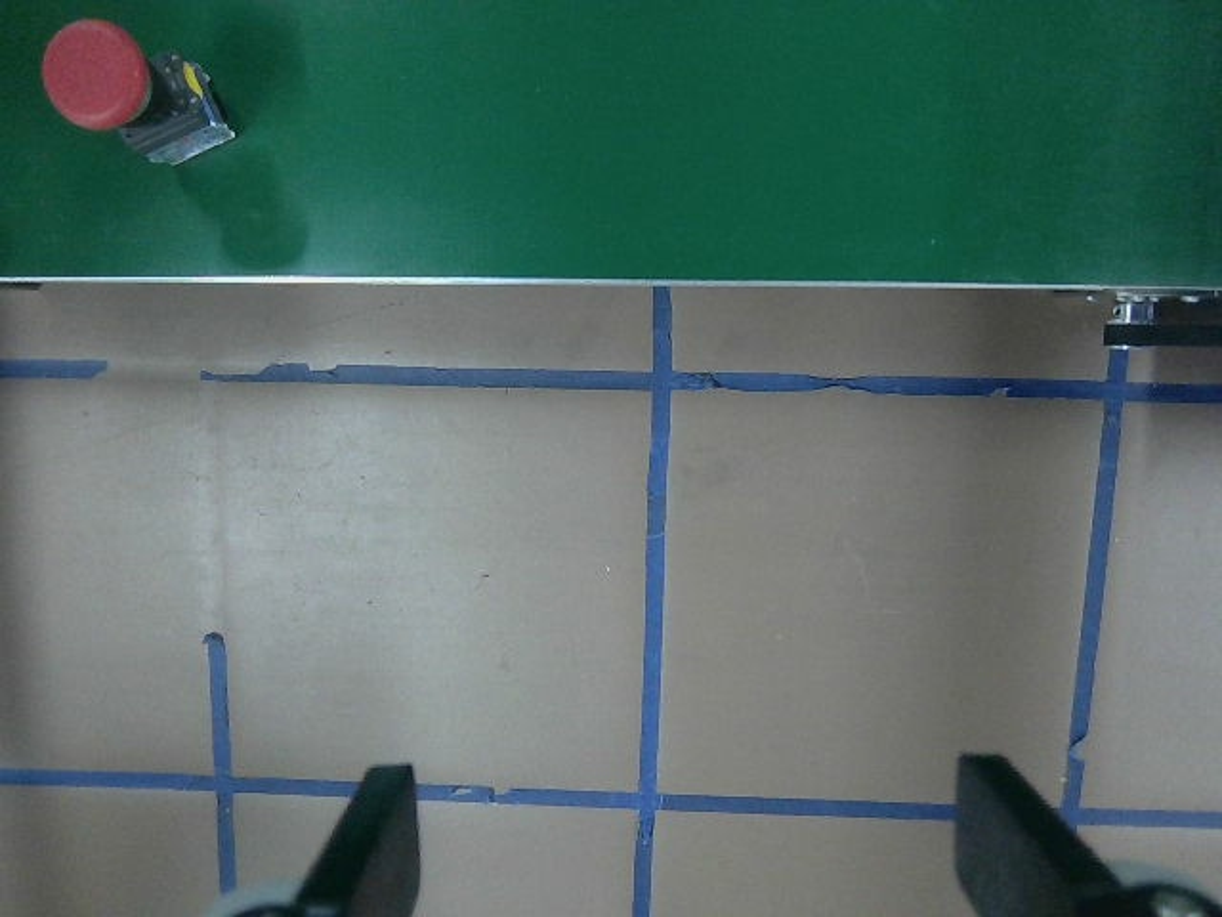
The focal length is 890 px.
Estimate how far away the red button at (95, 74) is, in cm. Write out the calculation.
Physical size ≈ 4.1 cm
Endpoints: (42, 74), (147, 74)
Apparent size = 147 - 42 = 105 px
Depth = focal length · physical size / apparent size = 890 · 4.1 / 105 = 34.8 cm
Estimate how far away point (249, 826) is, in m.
0.519
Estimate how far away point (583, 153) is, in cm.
38.7
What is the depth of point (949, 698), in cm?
49.3
